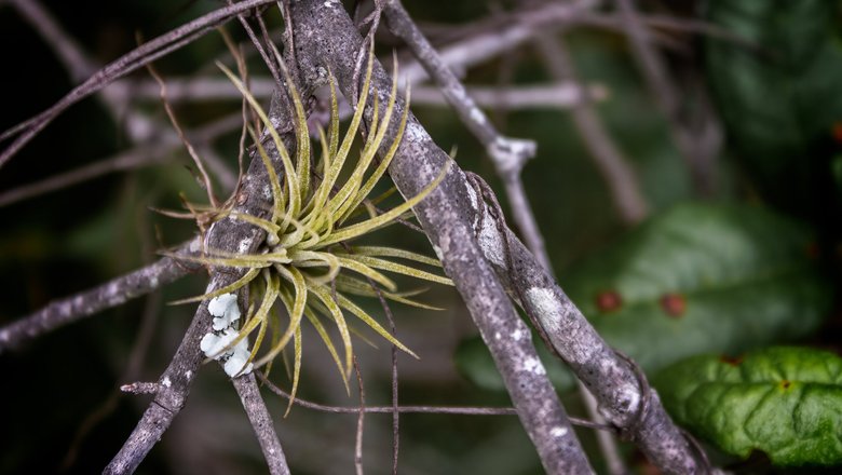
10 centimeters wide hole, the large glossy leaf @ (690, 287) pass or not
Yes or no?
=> yes
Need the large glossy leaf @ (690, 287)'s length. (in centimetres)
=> 14 centimeters
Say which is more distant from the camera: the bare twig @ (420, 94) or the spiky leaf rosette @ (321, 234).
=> the bare twig
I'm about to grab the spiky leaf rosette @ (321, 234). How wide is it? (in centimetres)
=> 10 centimeters
